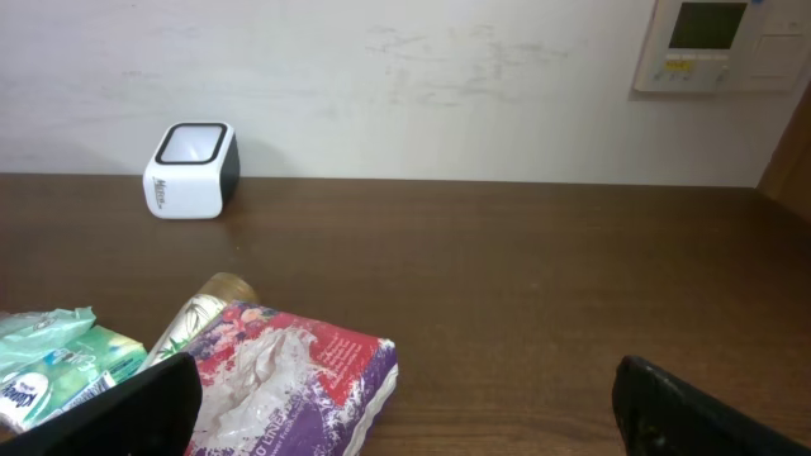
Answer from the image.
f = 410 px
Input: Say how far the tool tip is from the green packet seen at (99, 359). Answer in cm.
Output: 27.5 cm
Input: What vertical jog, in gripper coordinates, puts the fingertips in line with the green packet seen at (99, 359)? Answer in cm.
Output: 12.3 cm down
